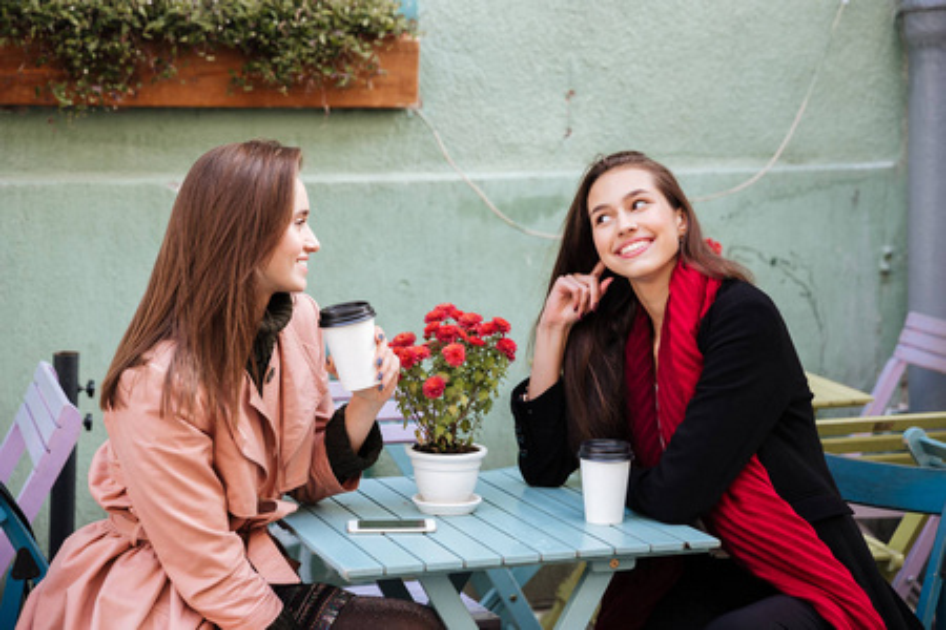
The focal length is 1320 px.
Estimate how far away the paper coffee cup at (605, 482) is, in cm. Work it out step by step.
Edge pixels: (605, 438), (605, 526)
True size ≈ 19.1 cm
Size in pixels = 526 − 438 = 88 px
Depth = focal length × true size / size in pixels = 1320 × 19.1 / 88 = 286.5 cm
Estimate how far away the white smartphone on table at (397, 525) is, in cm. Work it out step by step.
Edge pixels: (347, 526), (436, 526)
True size ≈ 19.2 cm
Size in pixels = 436 − 347 = 89 px
Depth = focal length × true size / size in pixels = 1320 × 19.2 / 89 = 284.8 cm
